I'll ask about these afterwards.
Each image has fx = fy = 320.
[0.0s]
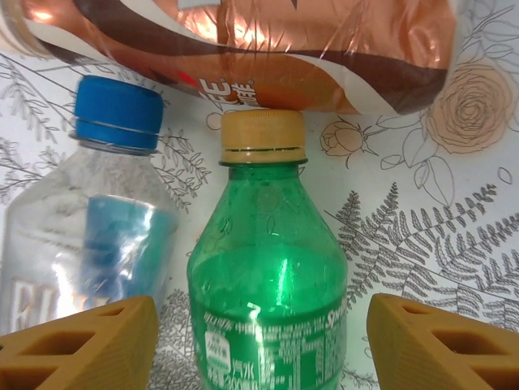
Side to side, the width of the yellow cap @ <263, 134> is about 1.8 cm.
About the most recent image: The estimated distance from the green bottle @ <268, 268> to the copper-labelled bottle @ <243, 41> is 6.8 cm.
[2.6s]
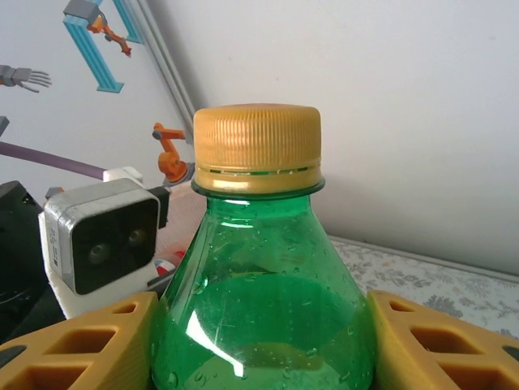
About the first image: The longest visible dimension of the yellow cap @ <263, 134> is 2.9 cm.
